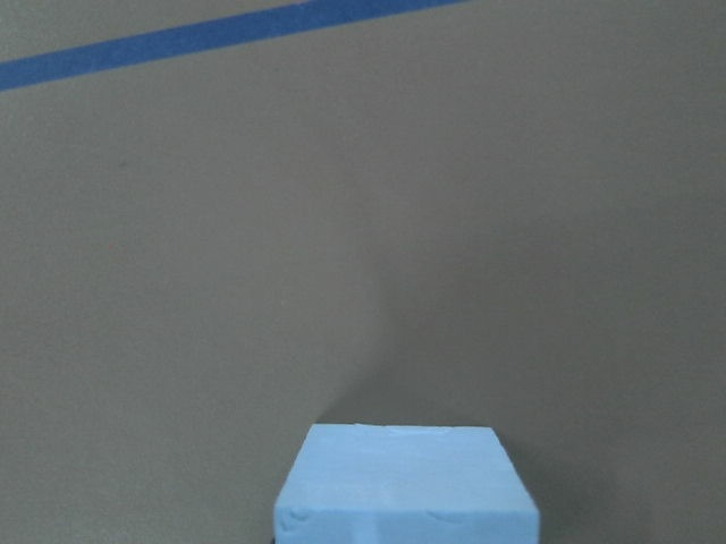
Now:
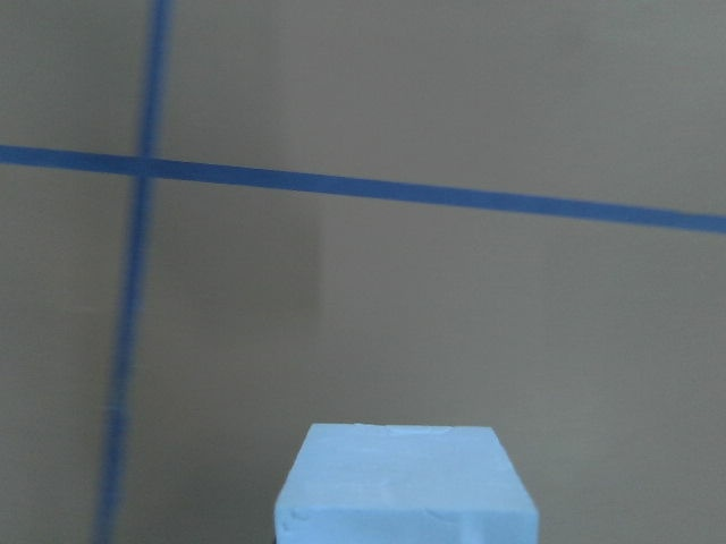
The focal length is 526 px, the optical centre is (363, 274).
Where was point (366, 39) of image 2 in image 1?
out of view
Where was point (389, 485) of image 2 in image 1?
moved
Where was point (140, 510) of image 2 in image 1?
out of view
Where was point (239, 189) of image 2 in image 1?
out of view
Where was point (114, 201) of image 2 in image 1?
out of view
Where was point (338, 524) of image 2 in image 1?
moved
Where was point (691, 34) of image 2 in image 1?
out of view
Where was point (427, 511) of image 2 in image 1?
moved
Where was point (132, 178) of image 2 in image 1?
out of view
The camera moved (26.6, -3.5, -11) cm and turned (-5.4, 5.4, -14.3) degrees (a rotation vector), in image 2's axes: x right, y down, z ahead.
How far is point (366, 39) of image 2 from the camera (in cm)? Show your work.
Same point in image 1: out of view, so can't triangulate
Estimated depth ~ 28.1 cm
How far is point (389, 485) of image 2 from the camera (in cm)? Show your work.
Same point in image 1: it moved, so can't triangulate
Estimated depth ~ 14.8 cm
